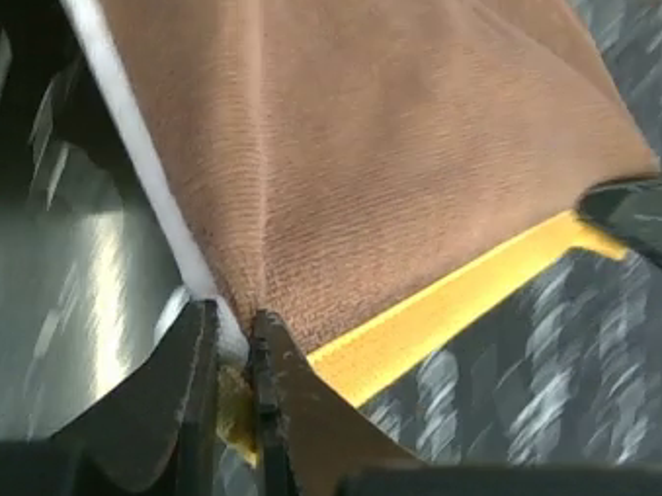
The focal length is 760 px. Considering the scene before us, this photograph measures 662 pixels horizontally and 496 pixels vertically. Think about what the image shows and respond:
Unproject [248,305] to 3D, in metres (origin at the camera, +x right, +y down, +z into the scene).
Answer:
(-0.018, 0.012, 0.161)

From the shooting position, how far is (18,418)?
26.0 centimetres

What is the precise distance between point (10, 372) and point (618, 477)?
0.255 m

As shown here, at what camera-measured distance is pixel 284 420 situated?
0.090 m

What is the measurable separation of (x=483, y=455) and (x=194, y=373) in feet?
1.370

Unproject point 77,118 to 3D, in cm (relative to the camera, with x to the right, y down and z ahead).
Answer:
(-9.0, -4.6, 26.2)

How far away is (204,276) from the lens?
6.32 inches

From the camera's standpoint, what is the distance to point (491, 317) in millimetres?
477

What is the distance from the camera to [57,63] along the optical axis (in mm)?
253

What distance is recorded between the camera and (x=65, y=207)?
26.2 cm

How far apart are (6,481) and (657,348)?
2.316 ft

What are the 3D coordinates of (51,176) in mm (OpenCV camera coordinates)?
(-98, -25, 257)

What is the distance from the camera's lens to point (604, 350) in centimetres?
60.1

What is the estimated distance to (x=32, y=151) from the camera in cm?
25.1

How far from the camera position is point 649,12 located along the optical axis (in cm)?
58.2
